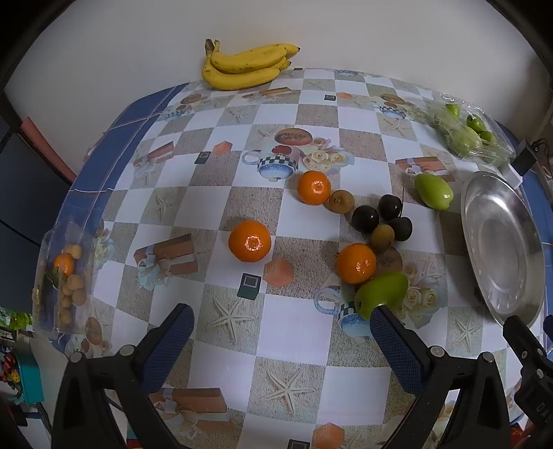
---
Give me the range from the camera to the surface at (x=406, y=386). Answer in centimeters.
Approx. 6.2 cm.
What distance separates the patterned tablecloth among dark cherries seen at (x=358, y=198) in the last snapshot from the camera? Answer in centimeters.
Approx. 23.2 cm.
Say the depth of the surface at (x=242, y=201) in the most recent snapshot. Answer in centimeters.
Approx. 24.7 cm.
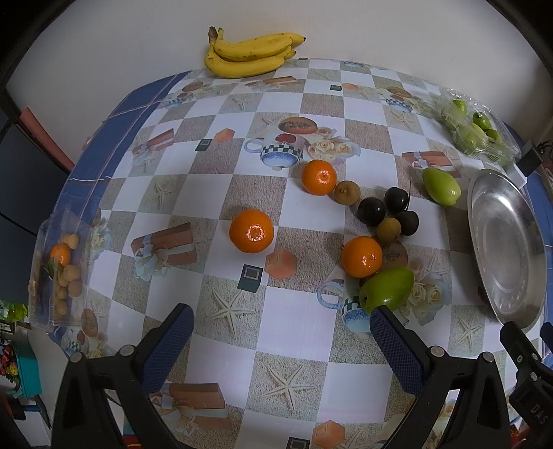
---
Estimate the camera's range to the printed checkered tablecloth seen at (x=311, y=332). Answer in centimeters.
Approx. 17.8 cm.
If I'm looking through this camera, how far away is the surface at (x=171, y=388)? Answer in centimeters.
Approx. 16.5 cm.
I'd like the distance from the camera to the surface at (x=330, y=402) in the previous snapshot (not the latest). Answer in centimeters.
Approx. 15.6 cm.
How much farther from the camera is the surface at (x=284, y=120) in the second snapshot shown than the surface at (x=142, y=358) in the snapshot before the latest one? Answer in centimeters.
21.0 cm.
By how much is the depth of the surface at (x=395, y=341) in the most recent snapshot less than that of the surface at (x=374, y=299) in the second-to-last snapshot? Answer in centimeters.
8.1 cm.
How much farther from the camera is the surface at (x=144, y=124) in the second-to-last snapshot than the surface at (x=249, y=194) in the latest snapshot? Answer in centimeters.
13.5 cm.
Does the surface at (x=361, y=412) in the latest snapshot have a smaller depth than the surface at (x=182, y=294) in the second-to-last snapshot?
Yes.
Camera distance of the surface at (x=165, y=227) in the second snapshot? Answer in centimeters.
Approx. 23.1 cm.
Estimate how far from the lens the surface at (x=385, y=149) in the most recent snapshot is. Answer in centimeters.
Approx. 23.9 cm.
